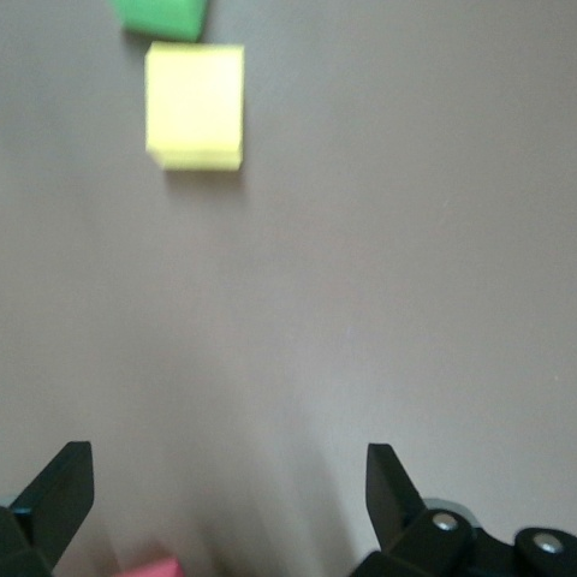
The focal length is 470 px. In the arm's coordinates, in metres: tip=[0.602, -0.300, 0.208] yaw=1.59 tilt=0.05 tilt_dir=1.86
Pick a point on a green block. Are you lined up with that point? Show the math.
Green block: pixel (167, 18)
Where the gripper would land: (232, 351)
Error right in the image: about -0.040 m
Error up in the image: about 0.251 m
Image right, in the arm's axes = (cos(yaw), sin(yaw)) = (cos(1.59), sin(1.59)) = (-0.019, 1.000)
Image up, in the arm's axes = (-sin(yaw), cos(yaw)) = (-1.000, -0.019)
Move = error right * image right + error up * image up = -0.040 * (-0.019, 1.000) + 0.251 * (-1.000, -0.019) = (-0.250, -0.045) m
Goal = tip + move = (0.602, -0.300) + (-0.250, -0.045) = (0.352, -0.345) m
Length of the move = sqrt((-0.250)^2 + (-0.045)^2) = 0.254 m
Lined up (within 0.02 m)? 0.254 >= 0.02, so no
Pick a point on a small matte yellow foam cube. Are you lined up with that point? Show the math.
Small matte yellow foam cube: pixel (195, 81)
Where the gripper would land: (232, 351)
Error right in the image: about -0.018 m
Error up in the image: about 0.189 m
Image right, in the arm's axes = (cos(yaw), sin(yaw)) = (cos(1.59), sin(1.59)) = (-0.019, 1.000)
Image up, in the arm's axes = (-sin(yaw), cos(yaw)) = (-1.000, -0.019)
Move = error right * image right + error up * image up = -0.018 * (-0.019, 1.000) + 0.189 * (-1.000, -0.019) = (-0.189, -0.022) m
Goal = tip + move = (0.602, -0.300) + (-0.189, -0.022) = (0.413, -0.322) m
Length of the move = sqrt((-0.189)^2 + (-0.022)^2) = 0.190 m
Lined up (within 0.02 m)? 0.190 >= 0.02, so no
